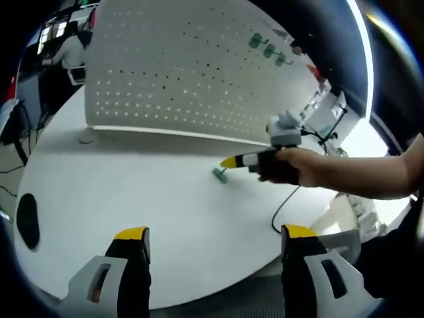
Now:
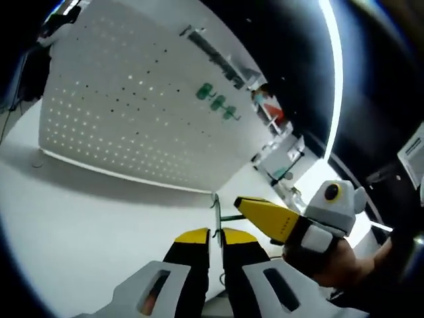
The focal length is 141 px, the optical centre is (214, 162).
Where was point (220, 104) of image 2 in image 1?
[272, 51]
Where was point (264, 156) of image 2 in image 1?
[308, 116]
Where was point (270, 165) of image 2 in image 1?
[316, 124]
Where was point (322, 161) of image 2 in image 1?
[364, 121]
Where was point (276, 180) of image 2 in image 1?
[323, 139]
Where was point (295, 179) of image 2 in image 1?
[340, 140]
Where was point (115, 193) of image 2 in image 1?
[182, 148]
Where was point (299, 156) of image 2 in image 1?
[343, 113]
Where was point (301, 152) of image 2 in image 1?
[344, 109]
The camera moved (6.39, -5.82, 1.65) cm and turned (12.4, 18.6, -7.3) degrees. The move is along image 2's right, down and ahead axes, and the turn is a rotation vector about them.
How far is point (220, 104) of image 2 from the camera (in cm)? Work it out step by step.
In image 1: (272, 51)
Lens distortion: too large to triangulate
Estimated depth ~ 33.4 cm
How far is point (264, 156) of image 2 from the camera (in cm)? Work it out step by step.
In image 1: (308, 116)
Lens distortion: too large to triangulate
Estimated depth ~ 488.9 cm
